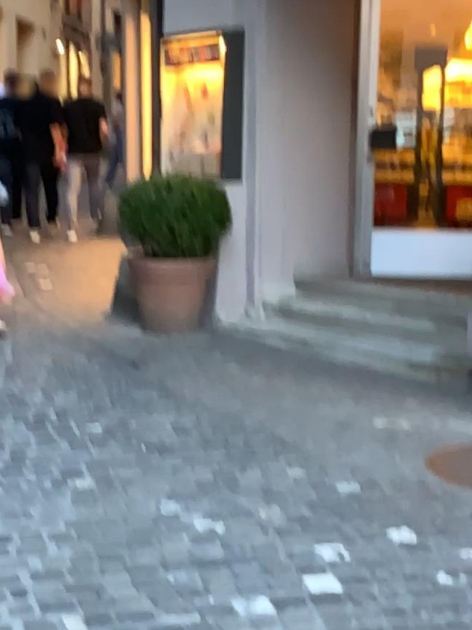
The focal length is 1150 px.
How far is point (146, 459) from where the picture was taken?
440 centimetres

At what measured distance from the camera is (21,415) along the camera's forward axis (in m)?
4.76

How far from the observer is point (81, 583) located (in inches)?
129

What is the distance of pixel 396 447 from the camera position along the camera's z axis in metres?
4.64

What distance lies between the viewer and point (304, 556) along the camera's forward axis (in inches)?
139
